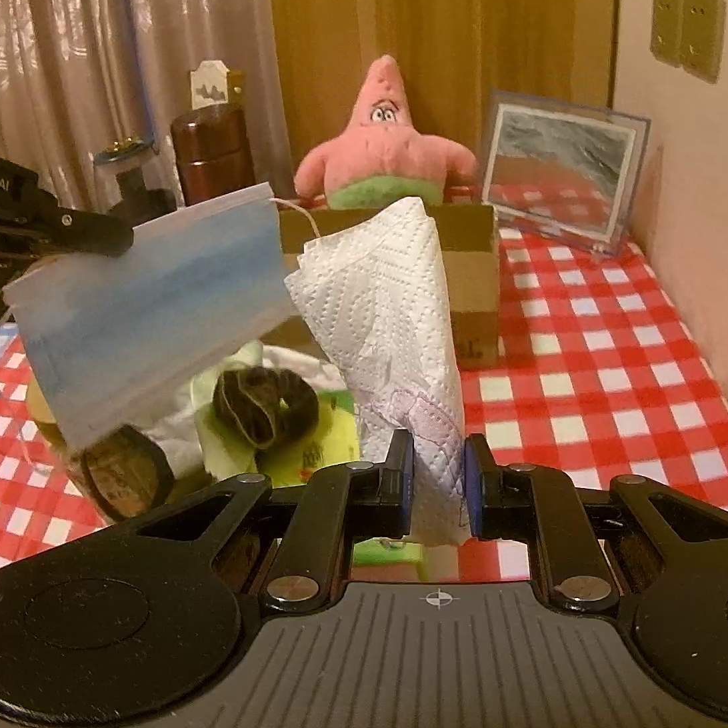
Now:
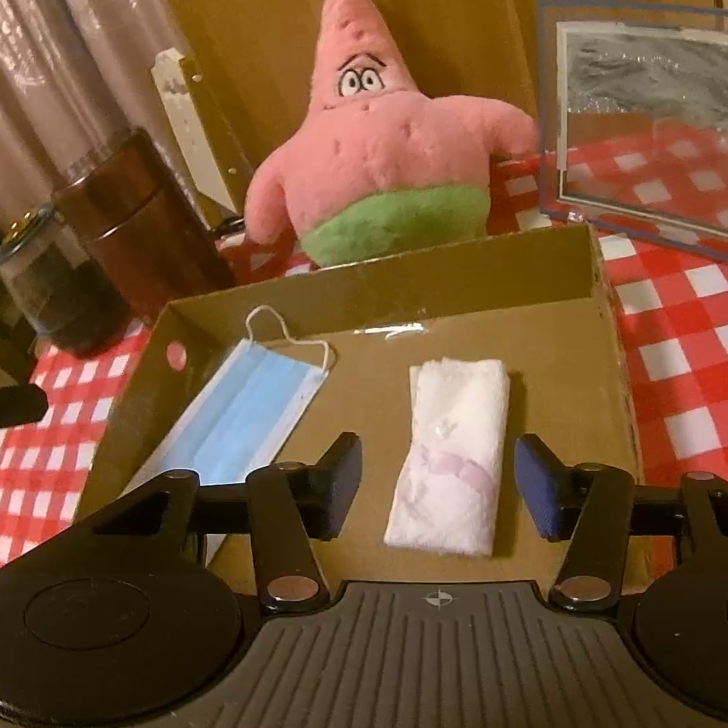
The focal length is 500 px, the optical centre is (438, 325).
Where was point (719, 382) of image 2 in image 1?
[554, 292]
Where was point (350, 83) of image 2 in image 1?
[378, 114]
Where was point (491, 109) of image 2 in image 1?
[453, 146]
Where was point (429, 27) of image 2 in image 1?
[427, 93]
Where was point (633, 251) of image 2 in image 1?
[520, 236]
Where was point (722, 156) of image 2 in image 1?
[576, 184]
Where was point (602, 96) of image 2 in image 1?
[515, 146]
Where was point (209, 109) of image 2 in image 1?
hidden
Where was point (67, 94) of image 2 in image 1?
[105, 70]
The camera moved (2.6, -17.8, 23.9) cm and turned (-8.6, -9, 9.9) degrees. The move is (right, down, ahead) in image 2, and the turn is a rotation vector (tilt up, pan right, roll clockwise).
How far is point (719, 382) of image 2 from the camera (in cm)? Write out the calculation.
Match in image 1: (554, 292)
Lens distortion: too large to triangulate
Depth by eye ≈ 26.6 cm
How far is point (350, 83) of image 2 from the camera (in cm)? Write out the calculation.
Match in image 1: (378, 114)
Lens distortion: too large to triangulate
Depth by eye ≈ 35.6 cm
